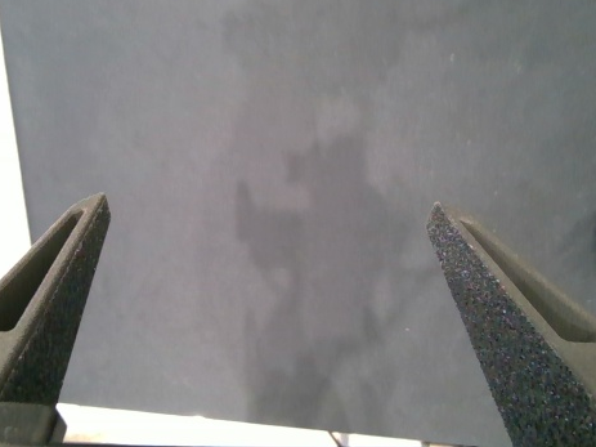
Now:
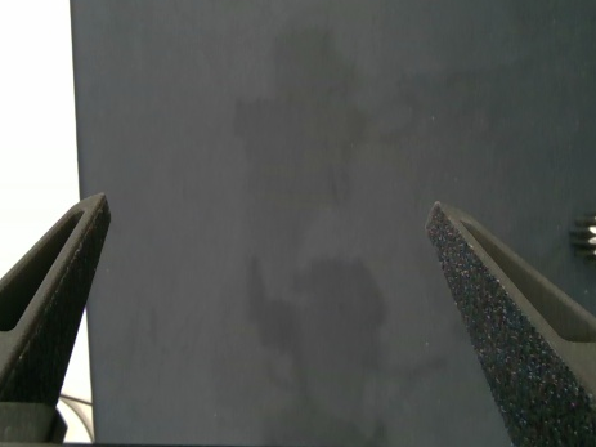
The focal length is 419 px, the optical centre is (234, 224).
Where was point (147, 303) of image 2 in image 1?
[99, 264]
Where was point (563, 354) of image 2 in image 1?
on the gripper
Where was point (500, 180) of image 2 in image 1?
[525, 146]
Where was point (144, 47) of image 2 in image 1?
out of view
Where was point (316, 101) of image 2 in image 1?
[302, 24]
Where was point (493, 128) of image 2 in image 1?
[530, 75]
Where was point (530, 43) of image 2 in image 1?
out of view
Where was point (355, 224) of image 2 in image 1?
[339, 190]
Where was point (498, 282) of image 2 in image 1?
on the gripper
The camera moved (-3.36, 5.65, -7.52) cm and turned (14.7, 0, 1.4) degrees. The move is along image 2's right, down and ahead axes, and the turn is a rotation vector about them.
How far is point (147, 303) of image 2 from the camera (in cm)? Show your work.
In image 1: (99, 264)
Lens distortion: small
Without the rotation = (99, 264) rotated by (-14.7, 0, -1.4) degrees = (93, 381)
Disparity in y = 381 − 303 = 78 px
Pixels from centre = 381 − 224 = 157 px
Depth = (focal length × move down − pixels from centre × move ahead) / disparity = (419 × 5.65 − 157 × (-7.52)) / 78 = (2367.35 − (-1180.64)) / 78 = 3547.99 / 78 = 45.5 cm
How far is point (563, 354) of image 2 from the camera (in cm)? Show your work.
In image 1: it moves with the camera, so can't triangulate
Estimated depth ≈ 7.4 cm
